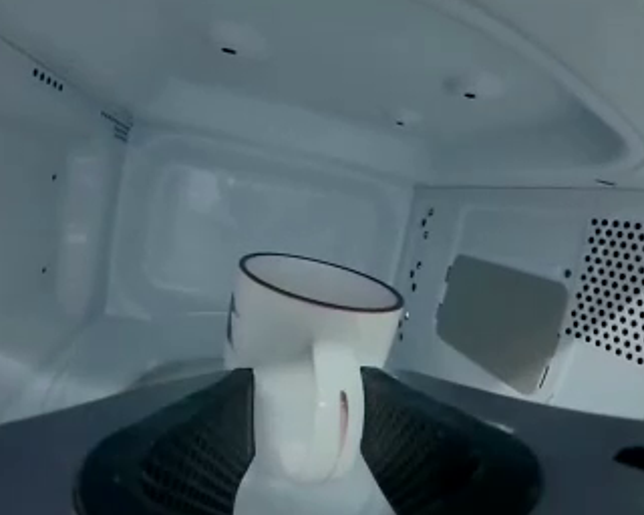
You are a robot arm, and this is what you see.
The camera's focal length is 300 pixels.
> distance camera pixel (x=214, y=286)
27.1 cm
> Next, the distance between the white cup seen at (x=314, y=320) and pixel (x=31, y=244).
17.9 cm
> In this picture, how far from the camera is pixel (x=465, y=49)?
9.7 cm
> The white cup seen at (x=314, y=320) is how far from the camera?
10.4 cm
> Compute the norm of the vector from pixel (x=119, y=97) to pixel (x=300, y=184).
16.7 cm
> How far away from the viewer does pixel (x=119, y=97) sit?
17.1 cm
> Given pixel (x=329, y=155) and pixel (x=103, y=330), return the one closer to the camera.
pixel (x=103, y=330)
